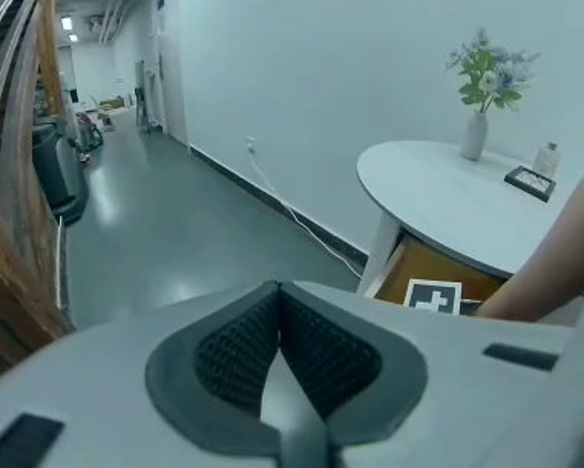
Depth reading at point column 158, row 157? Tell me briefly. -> Looks like 7.1 ft.
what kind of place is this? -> it's an indoor hallway or corridor with pale walls.
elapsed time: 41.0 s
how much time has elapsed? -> 41.0 s
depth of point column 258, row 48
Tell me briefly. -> About 3.3 ft.
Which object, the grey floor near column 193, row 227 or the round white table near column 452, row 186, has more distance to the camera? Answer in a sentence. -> The grey floor is farther.
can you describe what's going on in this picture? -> a gripper is in the foreground, facing a long indoor hallway with a shiny floor and pale walls. on the right, someone's arm reaches down by an open drawer under a white table with flowers on top. there's wooden structure along the left side and some clutter far down the hall.
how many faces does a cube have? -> six faces
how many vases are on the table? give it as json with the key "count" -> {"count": 1}
